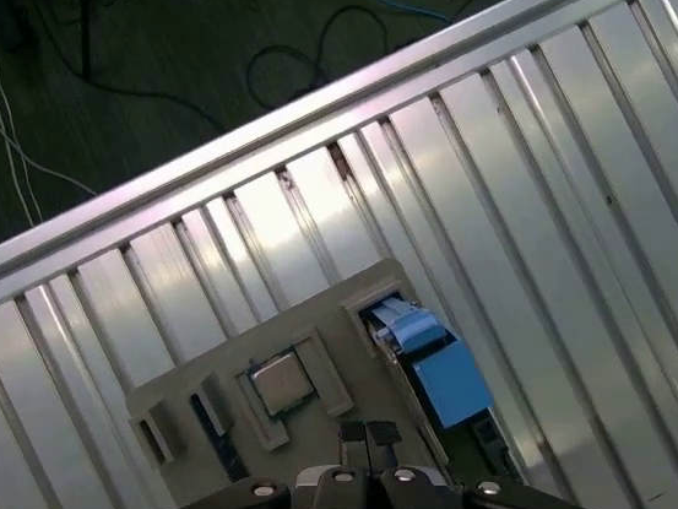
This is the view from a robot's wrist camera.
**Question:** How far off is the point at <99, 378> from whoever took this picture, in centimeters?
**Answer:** around 33.1 centimeters

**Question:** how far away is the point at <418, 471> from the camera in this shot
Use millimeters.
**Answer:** around 119 millimeters

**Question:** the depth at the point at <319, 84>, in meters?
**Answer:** around 1.190 meters

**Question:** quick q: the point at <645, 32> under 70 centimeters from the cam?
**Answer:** yes

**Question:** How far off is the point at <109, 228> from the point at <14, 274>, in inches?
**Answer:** around 2.9 inches

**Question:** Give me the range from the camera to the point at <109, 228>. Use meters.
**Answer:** around 0.334 meters

